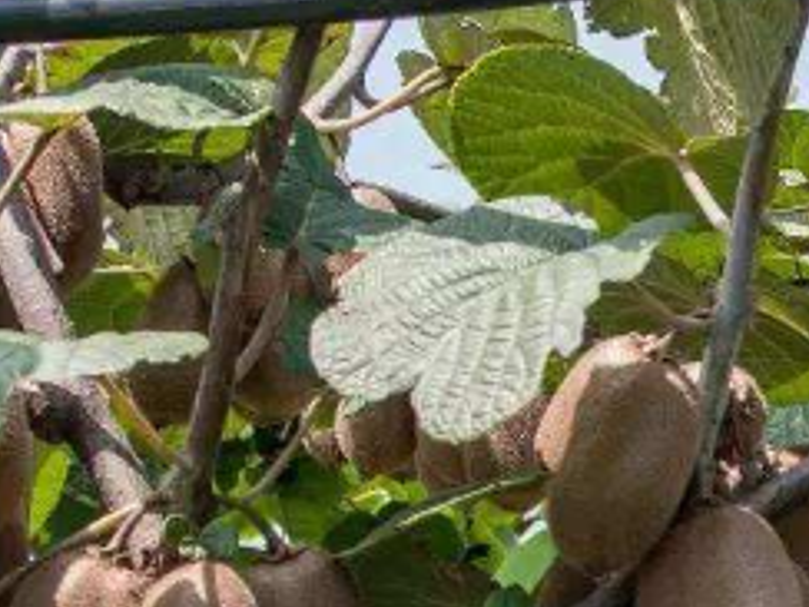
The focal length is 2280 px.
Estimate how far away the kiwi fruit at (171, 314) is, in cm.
105.5
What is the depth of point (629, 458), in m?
0.826
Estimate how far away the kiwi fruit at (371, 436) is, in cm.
106.1
